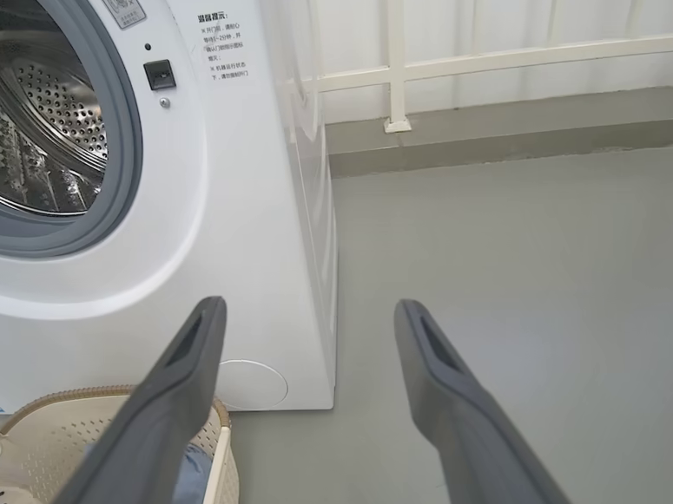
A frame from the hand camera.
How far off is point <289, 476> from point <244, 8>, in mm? 488 millimetres.
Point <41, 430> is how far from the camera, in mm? 470 millimetres.
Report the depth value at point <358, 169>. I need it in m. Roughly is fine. 1.08 metres.
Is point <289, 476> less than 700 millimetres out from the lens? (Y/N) Y.
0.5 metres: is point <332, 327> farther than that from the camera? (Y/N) Y.
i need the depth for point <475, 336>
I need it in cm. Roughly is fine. 65 centimetres.
